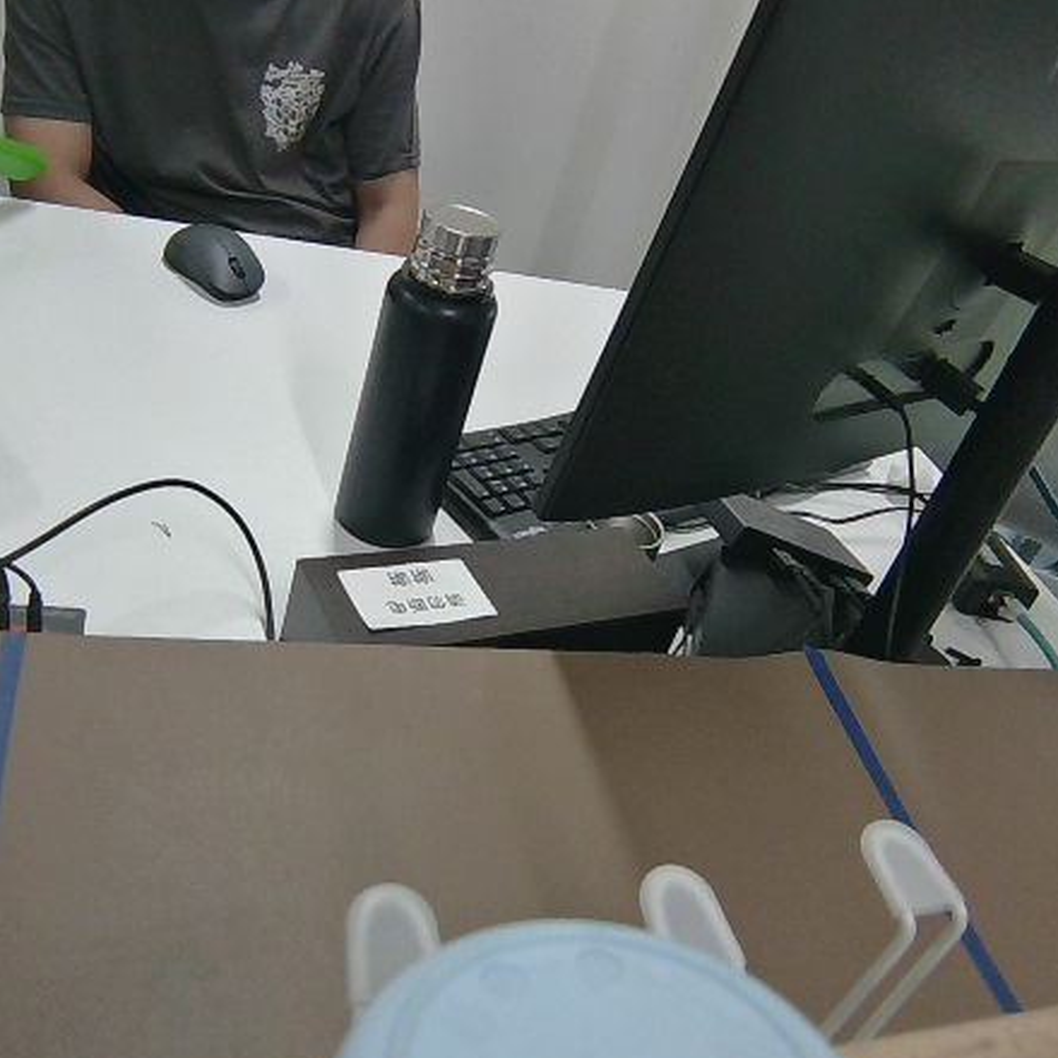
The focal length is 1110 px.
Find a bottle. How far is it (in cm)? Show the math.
Pixel: (441, 306)
Opposite edges: (368, 362), (473, 389)
Apparent span = √((473 − 368)² + (389 − 362)²) = 108 px
True span ≈ 6.7 cm
Depth = focal length × true span ÷ apparent span = 1110 × 6.7 ÷ 108 = 68.9 cm
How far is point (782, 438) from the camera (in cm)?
65.5
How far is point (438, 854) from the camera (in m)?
0.44
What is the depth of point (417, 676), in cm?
51.5
